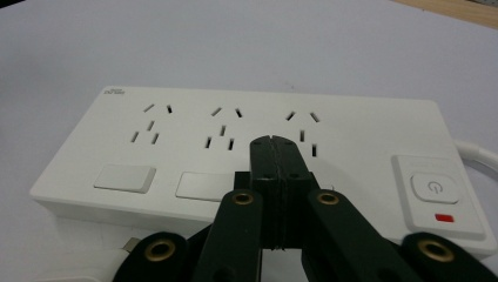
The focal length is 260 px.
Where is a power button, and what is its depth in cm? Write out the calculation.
Pixel: (432, 187)
Opposite edges: (413, 187), (457, 190)
Size in pixels = sqrt((457 - 413)^2 + (190 - 187)^2) = 44 px
Physical size: about 1.8 cm
Depth = focal length * physical size / size in pixels = 260 * 1.8 / 44 = 10.6 cm
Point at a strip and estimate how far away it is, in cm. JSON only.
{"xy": [194, 146], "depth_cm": 13.8}
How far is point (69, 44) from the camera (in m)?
0.26
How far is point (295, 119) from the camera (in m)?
0.14
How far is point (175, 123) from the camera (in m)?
0.15
